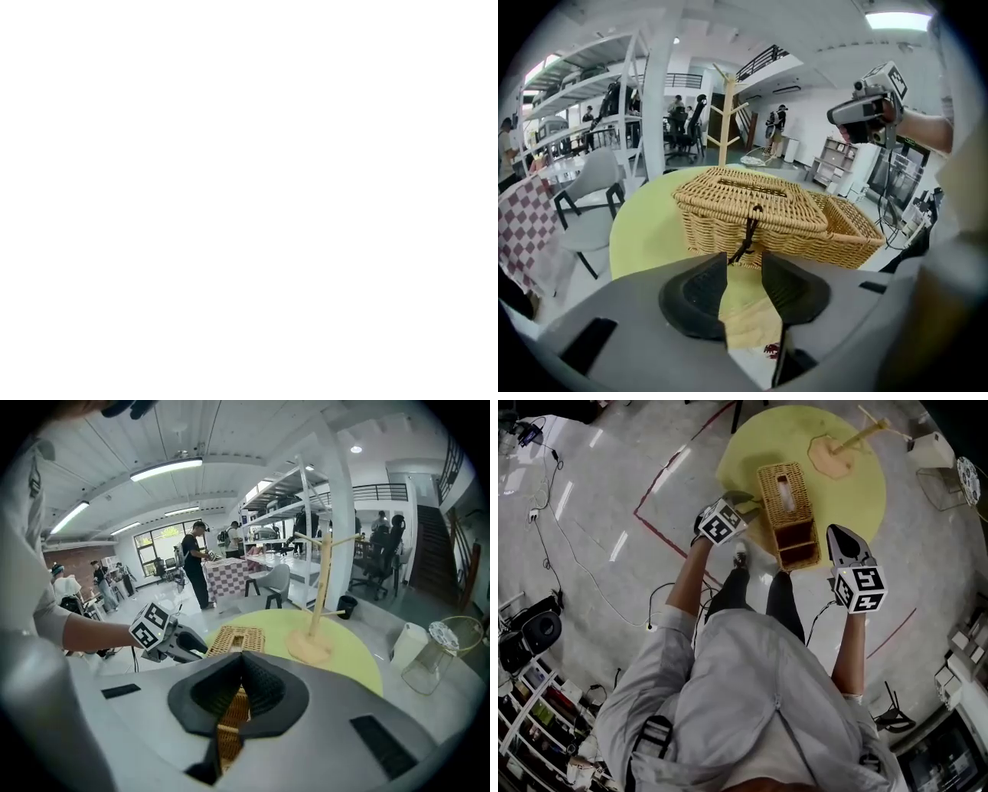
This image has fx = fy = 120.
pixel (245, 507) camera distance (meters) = 2.19
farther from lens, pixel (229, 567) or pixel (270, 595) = pixel (229, 567)
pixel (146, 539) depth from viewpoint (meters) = 3.88
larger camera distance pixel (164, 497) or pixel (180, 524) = pixel (180, 524)
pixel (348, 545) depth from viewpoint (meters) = 1.06
